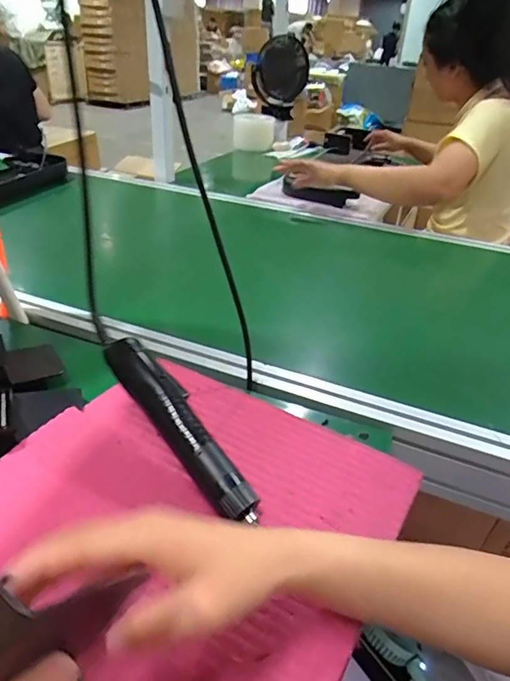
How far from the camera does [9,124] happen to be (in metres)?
1.808

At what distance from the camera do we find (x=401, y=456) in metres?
0.529

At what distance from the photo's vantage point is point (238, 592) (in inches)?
9.86

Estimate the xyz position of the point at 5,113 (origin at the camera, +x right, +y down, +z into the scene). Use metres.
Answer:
(-0.919, -0.838, 1.786)

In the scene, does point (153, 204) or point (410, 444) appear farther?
point (153, 204)

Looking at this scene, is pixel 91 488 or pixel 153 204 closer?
pixel 91 488

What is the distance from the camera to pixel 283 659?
309 mm

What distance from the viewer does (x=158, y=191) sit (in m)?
1.259

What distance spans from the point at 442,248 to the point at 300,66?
99.3cm

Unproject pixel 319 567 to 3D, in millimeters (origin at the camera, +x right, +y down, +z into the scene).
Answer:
(38, 132, 281)

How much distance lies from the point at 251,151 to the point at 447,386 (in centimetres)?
98.5

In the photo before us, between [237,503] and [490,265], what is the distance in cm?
84.6

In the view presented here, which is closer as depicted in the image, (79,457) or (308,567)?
(308,567)

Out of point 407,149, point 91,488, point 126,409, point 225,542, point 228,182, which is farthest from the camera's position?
point 228,182

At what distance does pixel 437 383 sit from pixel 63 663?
114.3 cm

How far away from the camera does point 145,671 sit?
0.970ft

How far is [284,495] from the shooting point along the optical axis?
1.372ft

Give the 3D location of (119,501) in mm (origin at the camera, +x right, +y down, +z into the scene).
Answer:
(-113, 135, 403)

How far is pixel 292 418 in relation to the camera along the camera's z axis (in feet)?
1.649

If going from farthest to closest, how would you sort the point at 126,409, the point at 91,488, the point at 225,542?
1. the point at 126,409
2. the point at 91,488
3. the point at 225,542

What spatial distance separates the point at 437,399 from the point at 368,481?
866 mm

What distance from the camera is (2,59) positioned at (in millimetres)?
1738

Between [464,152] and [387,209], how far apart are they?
188 millimetres
